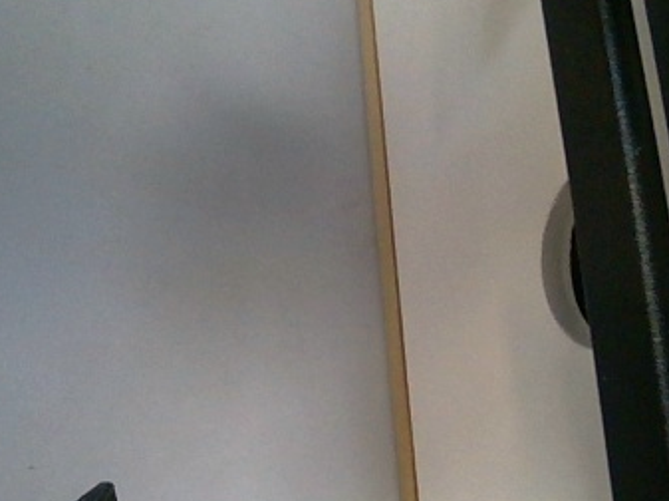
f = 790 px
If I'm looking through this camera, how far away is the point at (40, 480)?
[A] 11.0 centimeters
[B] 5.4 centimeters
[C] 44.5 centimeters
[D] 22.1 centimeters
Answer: D
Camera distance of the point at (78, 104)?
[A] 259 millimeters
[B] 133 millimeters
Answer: A
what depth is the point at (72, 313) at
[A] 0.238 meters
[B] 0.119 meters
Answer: A
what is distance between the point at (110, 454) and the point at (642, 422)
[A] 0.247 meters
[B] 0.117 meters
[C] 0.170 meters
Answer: C
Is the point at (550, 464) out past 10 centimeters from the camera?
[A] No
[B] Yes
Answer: B
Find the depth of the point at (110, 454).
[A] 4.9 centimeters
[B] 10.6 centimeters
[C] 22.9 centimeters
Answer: C
